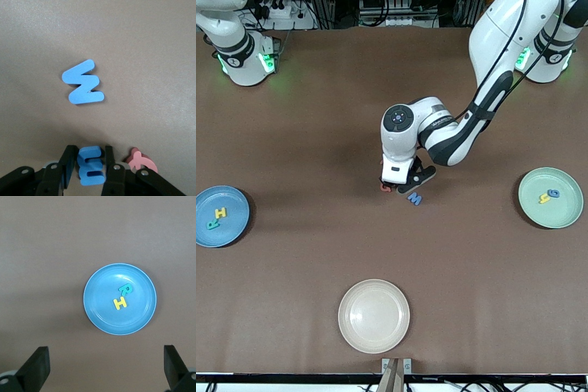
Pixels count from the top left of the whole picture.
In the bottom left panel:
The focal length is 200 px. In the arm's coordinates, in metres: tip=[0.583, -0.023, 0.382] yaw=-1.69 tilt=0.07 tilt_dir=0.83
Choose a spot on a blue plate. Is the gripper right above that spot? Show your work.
Blue plate: at (104, 316)
Where the gripper would land: (123, 289)
Error right in the picture ~ -0.054 m
Error up in the picture ~ -0.078 m
Picture right, in the arm's axes = (cos(yaw), sin(yaw)) = (cos(-1.69), sin(-1.69)) = (-0.119, -0.993)
Picture up, in the arm's axes = (-sin(yaw), cos(yaw)) = (0.993, -0.119)
Move = error right * picture right + error up * picture up = -0.054 * (-0.119, -0.993) + (-0.078) * (0.993, -0.119) = (-0.071, 0.063) m
New position = tip + move = (0.583, -0.023) + (-0.071, 0.063) = (0.512, 0.040) m
Length of the move = sqrt((-0.071)**2 + 0.063**2) = 0.095 m
Lined up (within 0.02 m)? 0.095 >= 0.02, so no
